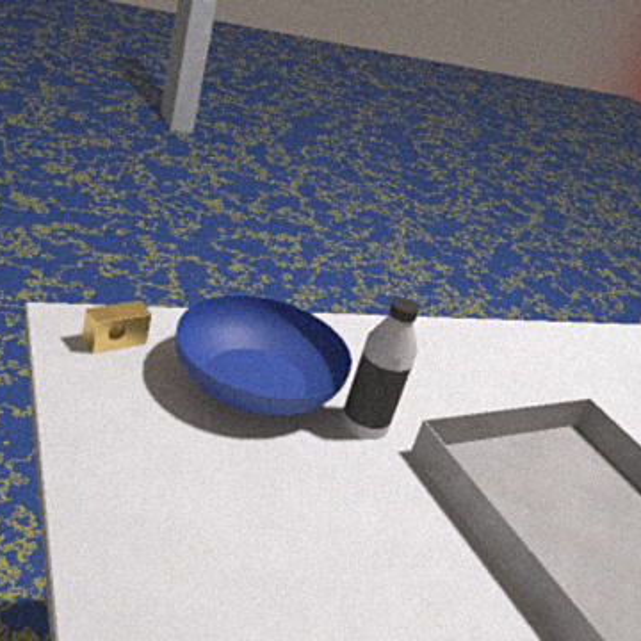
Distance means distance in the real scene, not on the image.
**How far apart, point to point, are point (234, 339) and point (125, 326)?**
Roughly 13 cm.

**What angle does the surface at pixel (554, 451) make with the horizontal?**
Roughly 0°.

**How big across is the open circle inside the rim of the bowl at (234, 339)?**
Roughly 20 cm.

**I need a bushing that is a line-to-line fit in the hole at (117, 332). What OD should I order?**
Roughly 2 cm.

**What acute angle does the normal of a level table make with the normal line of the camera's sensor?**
Roughly 60°.

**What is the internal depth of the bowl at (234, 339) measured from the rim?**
Roughly 5 cm.

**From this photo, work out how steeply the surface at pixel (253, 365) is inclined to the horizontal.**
Roughly 0°.

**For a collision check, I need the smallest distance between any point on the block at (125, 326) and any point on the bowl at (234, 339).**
Roughly 3 cm.

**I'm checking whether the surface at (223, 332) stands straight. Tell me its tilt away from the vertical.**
Roughly 55°.

